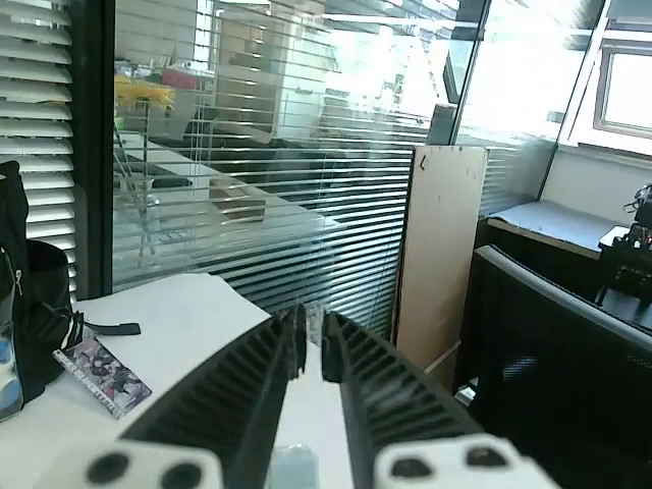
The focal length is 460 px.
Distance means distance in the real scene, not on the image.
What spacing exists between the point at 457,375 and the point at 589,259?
0.523m

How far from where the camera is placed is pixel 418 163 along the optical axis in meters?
1.045

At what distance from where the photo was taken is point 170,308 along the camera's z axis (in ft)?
2.235

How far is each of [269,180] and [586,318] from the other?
0.586 meters

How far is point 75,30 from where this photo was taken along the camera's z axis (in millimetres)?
554

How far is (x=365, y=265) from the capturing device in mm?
1139

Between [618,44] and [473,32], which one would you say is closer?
[473,32]

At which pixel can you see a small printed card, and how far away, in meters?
(103,376), 0.494 meters

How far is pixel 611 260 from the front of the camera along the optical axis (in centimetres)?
101.7

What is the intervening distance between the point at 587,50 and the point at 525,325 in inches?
54.70

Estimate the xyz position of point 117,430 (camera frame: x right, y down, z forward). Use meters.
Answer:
(-0.217, 0.184, 0.458)

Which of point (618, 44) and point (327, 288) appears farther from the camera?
point (618, 44)

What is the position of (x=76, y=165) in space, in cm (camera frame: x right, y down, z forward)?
(-34.5, -10.5, 61.2)

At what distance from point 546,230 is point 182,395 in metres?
1.432

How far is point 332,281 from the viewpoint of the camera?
1.078 m

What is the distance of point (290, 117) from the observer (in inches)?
33.11

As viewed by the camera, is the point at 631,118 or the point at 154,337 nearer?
the point at 154,337

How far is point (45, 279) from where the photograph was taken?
460mm

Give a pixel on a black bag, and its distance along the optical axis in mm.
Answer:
(25, 295), 437 mm
